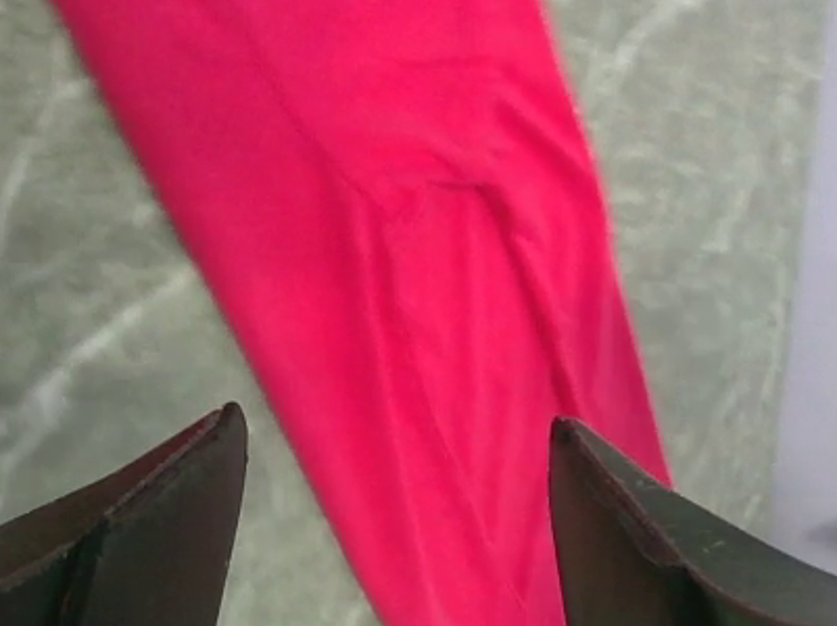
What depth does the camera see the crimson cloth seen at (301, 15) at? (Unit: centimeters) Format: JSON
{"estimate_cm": 30.1}
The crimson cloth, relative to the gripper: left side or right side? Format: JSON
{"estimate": "left"}
